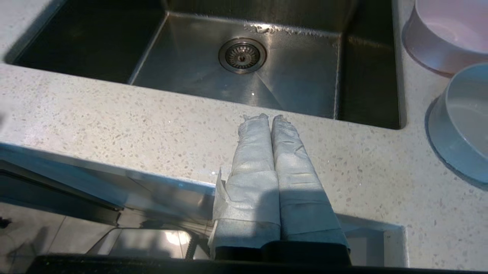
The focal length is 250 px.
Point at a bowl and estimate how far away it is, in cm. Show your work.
Location: (466, 124)
Endpoints: (457, 73), (457, 170)
Size in the image = 170 - 73 = 97 px
Real size: about 8.8 cm
Distance = focal length * real size / size in the image = 250 * 8.8 / 97 = 22.7 cm
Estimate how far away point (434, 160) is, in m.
0.230
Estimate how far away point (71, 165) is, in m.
0.261
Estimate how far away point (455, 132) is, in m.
0.199
